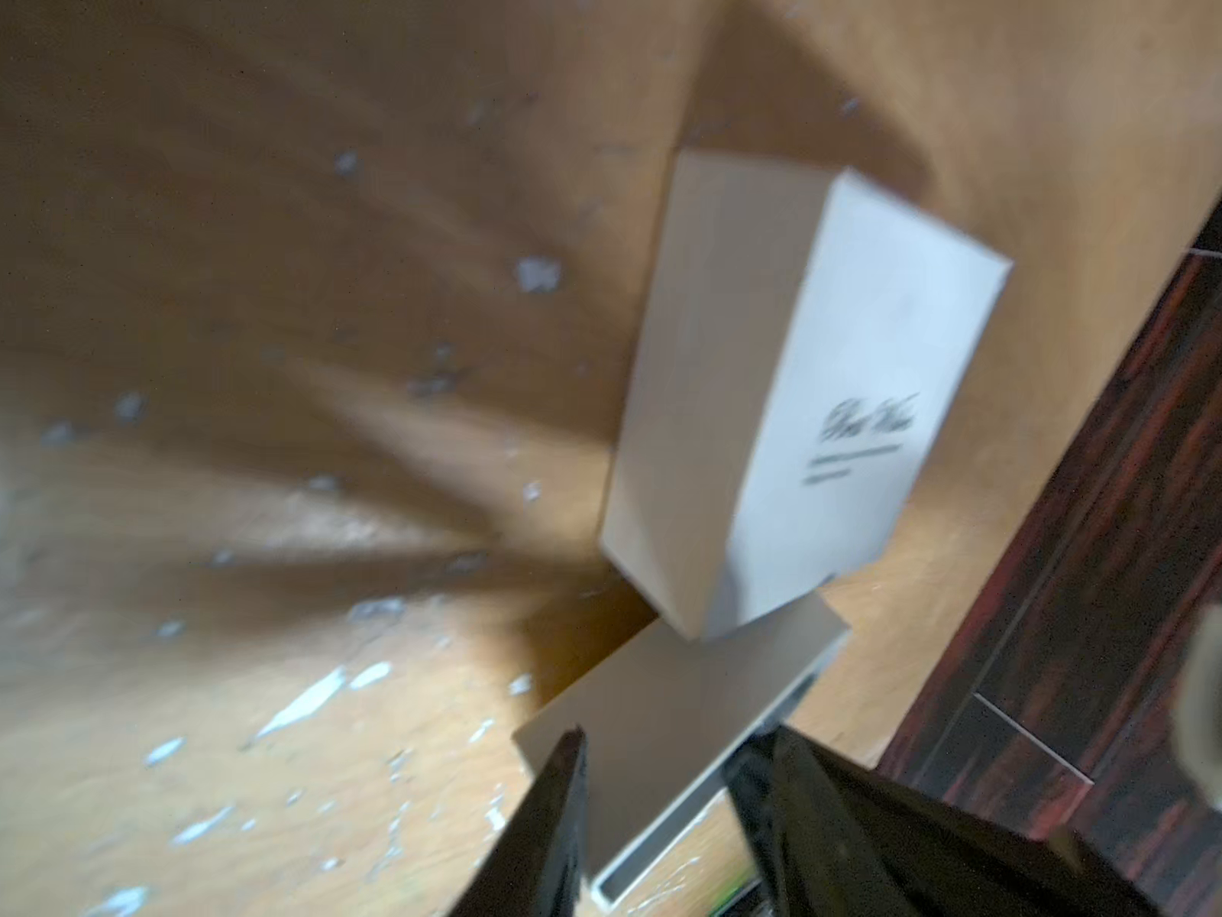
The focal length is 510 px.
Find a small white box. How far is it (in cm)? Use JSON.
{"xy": [822, 300], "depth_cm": 8.0}
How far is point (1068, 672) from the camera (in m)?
0.490
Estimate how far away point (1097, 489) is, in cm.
48.8
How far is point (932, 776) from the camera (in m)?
0.556
